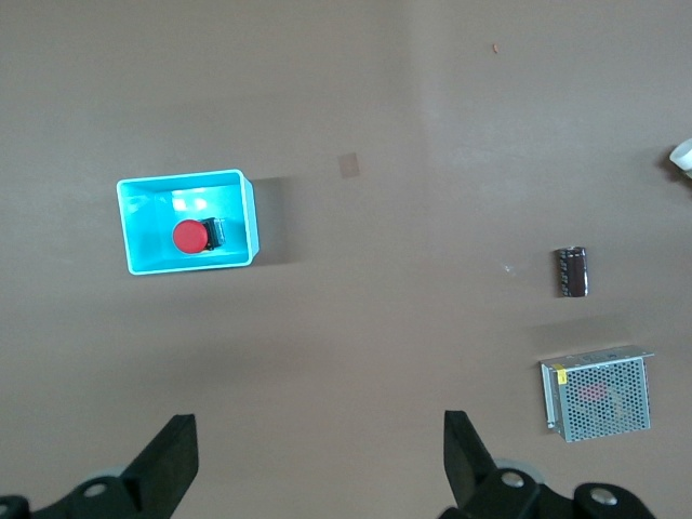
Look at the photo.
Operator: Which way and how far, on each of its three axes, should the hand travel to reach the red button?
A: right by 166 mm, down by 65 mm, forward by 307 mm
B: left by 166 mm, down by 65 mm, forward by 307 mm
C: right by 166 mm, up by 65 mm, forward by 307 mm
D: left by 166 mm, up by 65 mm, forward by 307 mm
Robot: D: left by 166 mm, up by 65 mm, forward by 307 mm
